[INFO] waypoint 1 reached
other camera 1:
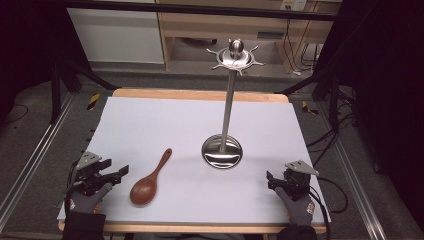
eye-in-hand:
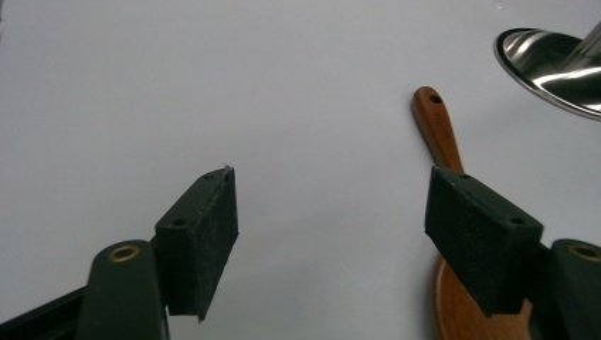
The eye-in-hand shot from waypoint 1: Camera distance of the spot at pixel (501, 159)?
21.7 cm
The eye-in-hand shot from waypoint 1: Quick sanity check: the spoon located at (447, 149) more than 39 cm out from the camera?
no
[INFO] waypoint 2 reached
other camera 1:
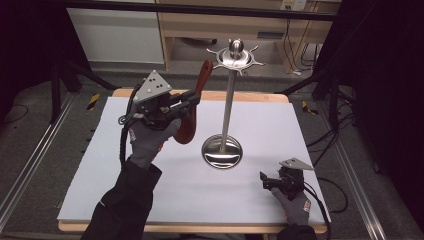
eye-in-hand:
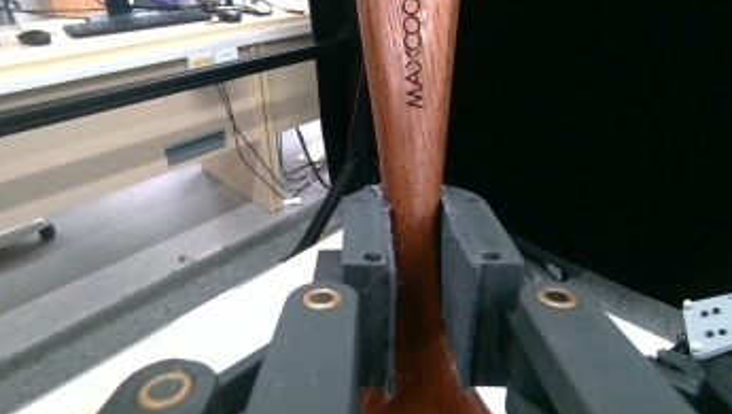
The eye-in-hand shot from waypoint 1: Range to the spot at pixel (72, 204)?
15.7 cm
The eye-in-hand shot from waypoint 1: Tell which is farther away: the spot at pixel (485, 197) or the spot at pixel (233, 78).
the spot at pixel (233, 78)
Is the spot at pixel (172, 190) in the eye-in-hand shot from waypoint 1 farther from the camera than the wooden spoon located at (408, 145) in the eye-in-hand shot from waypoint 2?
yes
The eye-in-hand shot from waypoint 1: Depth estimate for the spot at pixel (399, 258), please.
16.2 cm
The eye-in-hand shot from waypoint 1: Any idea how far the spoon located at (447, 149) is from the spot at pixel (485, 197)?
13.3 cm
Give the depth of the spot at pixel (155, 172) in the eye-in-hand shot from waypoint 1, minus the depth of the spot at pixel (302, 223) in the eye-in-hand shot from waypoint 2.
-165.5 cm
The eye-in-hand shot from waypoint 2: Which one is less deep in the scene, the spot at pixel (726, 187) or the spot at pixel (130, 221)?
the spot at pixel (726, 187)
